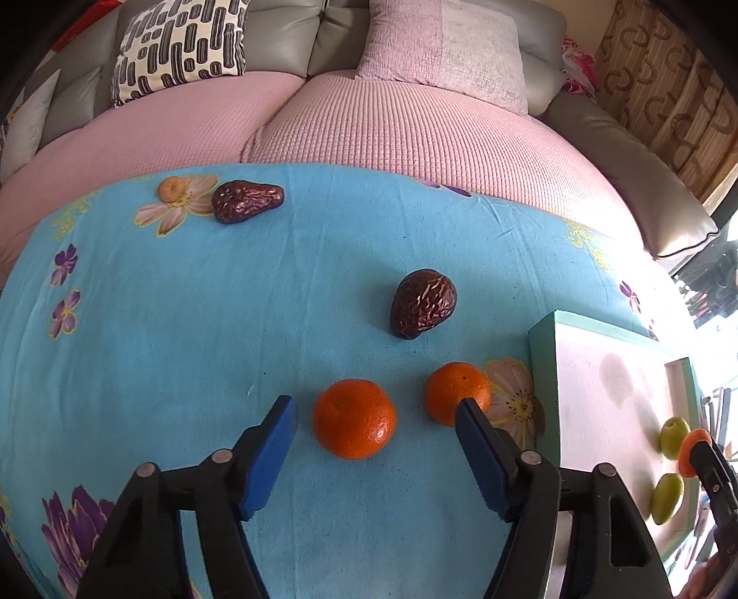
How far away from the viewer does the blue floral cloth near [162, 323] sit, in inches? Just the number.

5.5

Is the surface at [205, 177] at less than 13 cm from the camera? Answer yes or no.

No

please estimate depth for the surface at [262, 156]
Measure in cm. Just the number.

27.4

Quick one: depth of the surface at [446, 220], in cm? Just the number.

22.0

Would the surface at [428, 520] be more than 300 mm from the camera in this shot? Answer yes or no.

No

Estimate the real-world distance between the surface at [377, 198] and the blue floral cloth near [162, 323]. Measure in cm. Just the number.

18.7

